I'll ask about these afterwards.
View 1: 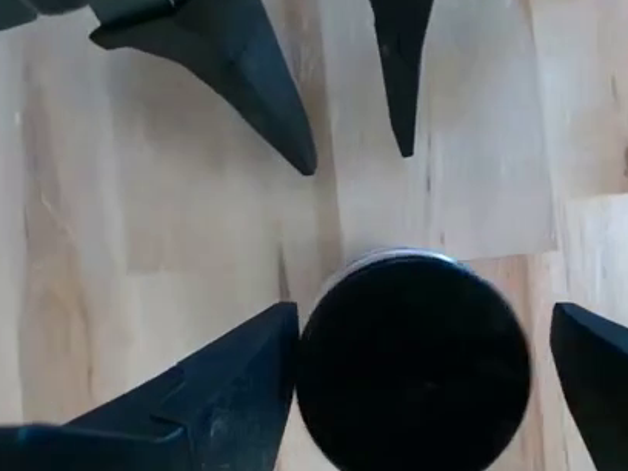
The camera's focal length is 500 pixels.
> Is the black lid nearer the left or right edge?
Right.
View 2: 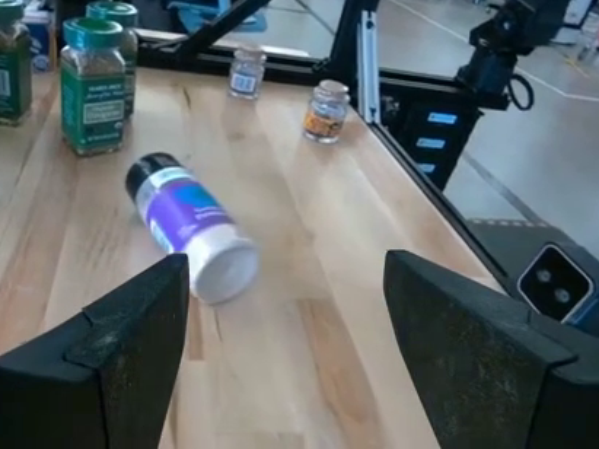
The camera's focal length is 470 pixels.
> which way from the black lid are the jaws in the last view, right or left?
Right.
